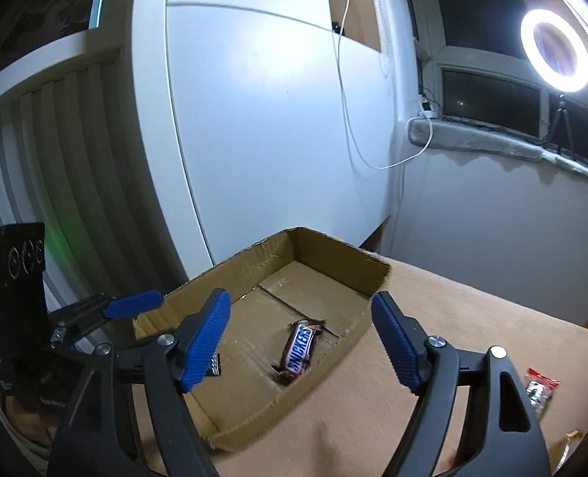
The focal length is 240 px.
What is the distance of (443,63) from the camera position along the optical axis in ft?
2.767

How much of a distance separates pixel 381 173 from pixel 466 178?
265 mm

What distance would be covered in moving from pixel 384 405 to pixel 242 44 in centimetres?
42.7

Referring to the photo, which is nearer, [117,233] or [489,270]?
[117,233]

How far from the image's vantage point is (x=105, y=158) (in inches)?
9.37

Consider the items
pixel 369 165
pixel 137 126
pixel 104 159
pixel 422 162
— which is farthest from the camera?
pixel 422 162

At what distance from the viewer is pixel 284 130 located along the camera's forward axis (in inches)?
12.36

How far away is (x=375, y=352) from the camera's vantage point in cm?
22.4

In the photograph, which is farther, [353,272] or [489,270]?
[489,270]

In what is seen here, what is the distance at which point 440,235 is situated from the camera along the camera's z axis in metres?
0.659

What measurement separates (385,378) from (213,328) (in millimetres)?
191

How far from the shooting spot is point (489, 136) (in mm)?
425

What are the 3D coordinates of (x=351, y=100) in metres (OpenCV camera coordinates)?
(0.118, -0.283, 0.413)

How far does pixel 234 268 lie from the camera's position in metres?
0.300

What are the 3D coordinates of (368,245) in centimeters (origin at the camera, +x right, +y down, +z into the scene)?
(26.0, 2.5, 79.3)

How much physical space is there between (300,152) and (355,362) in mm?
305

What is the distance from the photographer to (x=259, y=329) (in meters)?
0.265

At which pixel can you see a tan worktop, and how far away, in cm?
(468, 319), 22.8 cm

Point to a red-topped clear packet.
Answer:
(542, 390)
